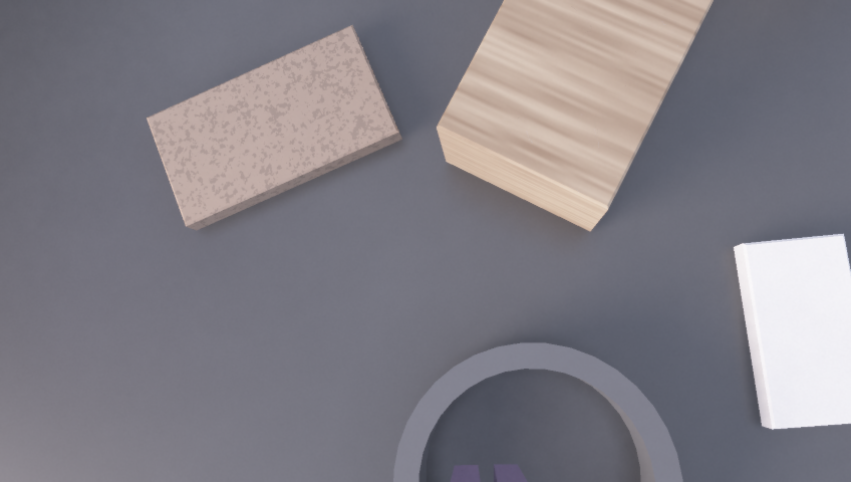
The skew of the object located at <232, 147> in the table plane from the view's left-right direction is 23 deg.
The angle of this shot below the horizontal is 80 deg.
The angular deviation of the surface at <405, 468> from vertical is 90 deg.
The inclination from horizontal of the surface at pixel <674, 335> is 0 deg.
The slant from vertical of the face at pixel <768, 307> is 90 deg.
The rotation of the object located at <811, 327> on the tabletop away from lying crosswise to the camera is 85 deg.
